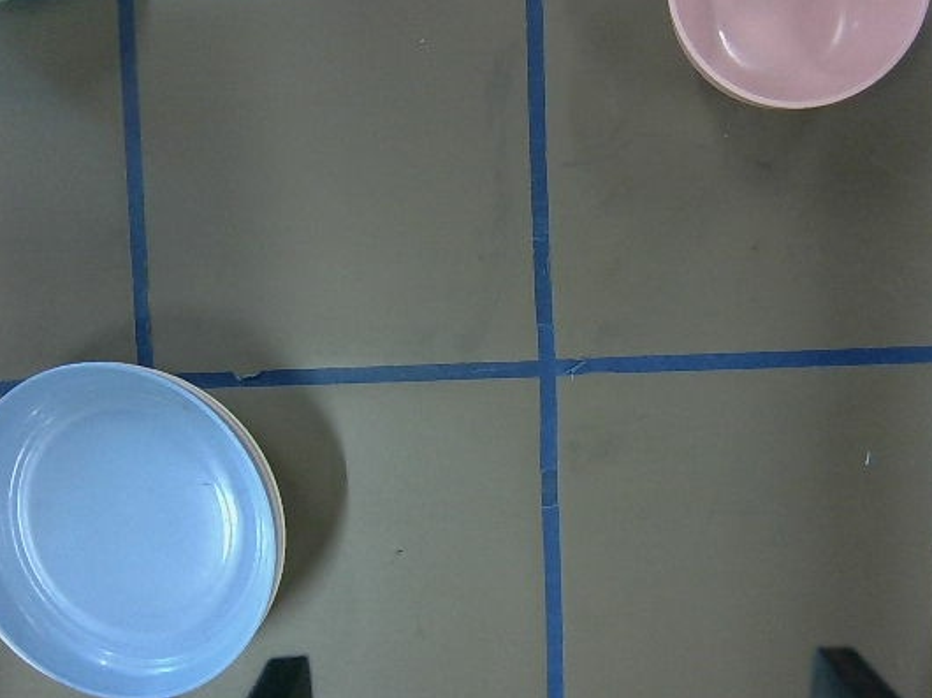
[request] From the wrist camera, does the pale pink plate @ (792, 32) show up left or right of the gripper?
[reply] right
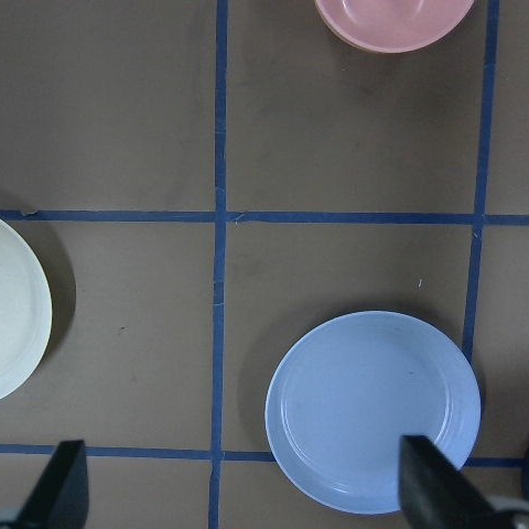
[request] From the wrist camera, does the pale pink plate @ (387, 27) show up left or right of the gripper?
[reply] right
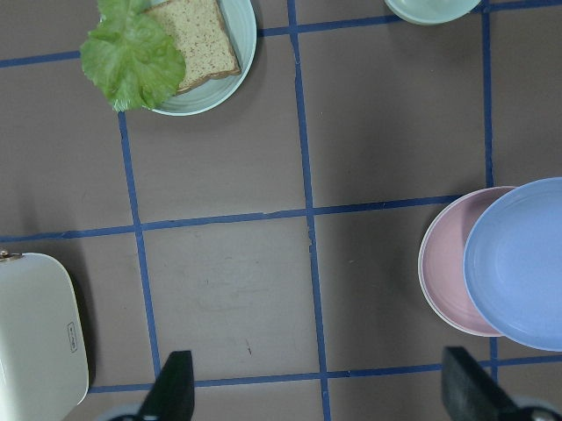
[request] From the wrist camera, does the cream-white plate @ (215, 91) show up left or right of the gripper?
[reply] left
